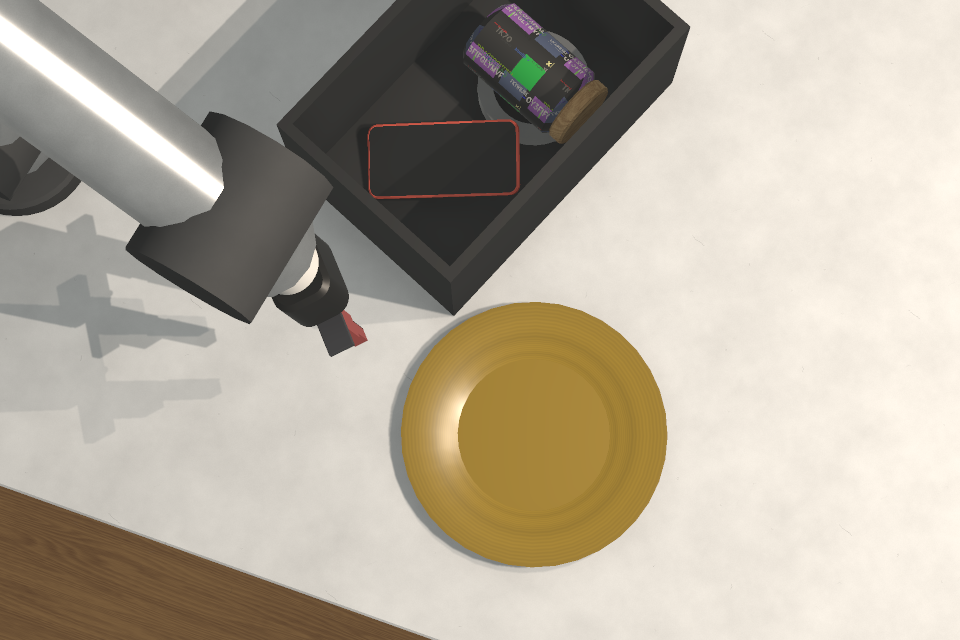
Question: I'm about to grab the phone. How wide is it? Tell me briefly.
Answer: Around 0.07 metres, I'd say.

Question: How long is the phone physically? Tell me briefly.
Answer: Probably 0.14 metres.

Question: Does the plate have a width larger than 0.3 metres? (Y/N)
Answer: N

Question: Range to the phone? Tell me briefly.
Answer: I'd estimate 1.81 metres.

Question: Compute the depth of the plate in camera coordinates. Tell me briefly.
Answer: About 1.80 metres from the camera.

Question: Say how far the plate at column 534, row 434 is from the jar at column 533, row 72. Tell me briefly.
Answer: The distance is about 0.32 metres.

